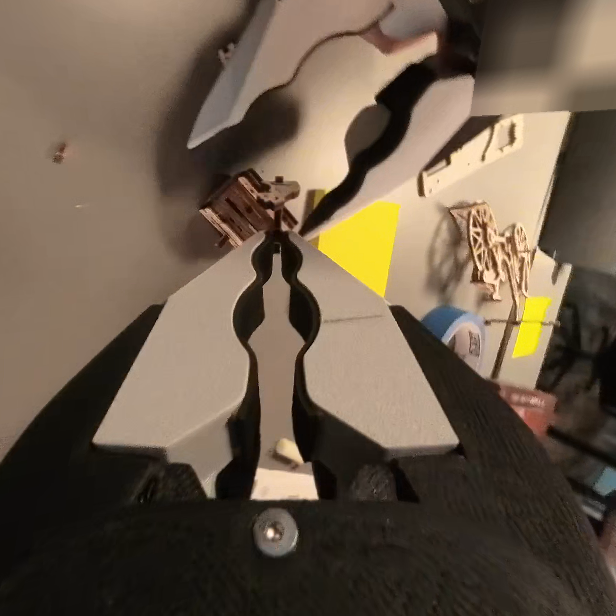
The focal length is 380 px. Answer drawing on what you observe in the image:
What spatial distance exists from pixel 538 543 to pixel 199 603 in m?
0.046

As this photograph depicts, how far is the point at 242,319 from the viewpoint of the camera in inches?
3.81

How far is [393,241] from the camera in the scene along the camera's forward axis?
0.281 meters

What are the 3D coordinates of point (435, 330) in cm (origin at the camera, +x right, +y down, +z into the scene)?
(10.6, 1.6, 33.8)

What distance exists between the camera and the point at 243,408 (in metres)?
0.073

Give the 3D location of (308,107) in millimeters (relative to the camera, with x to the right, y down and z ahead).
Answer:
(-1, -116, 207)

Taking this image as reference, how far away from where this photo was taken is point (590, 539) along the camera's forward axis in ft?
0.198

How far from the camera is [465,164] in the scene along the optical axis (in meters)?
0.326

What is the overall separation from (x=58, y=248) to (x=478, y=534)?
0.163 metres

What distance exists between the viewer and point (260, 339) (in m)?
0.231

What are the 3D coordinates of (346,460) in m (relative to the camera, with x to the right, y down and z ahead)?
(0.006, 0.027, 0.073)

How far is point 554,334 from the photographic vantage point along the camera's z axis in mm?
2881

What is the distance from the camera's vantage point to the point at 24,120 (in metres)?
0.125

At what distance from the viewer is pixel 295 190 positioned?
0.185m

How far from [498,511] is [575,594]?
11 millimetres
